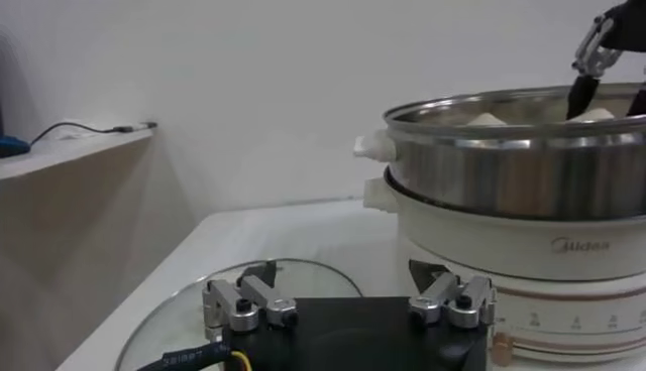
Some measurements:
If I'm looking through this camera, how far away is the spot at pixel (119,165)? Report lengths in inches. 30.0 inches or so.
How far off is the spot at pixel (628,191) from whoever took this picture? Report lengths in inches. About 9.1 inches.
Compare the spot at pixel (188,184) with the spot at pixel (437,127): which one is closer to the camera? The spot at pixel (437,127) is in front.
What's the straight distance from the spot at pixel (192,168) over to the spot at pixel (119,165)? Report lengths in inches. The distance is about 6.8 inches.
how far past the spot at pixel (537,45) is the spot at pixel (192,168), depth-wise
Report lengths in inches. by 5.0 inches
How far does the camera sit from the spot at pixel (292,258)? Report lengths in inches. Depth: 20.7 inches.
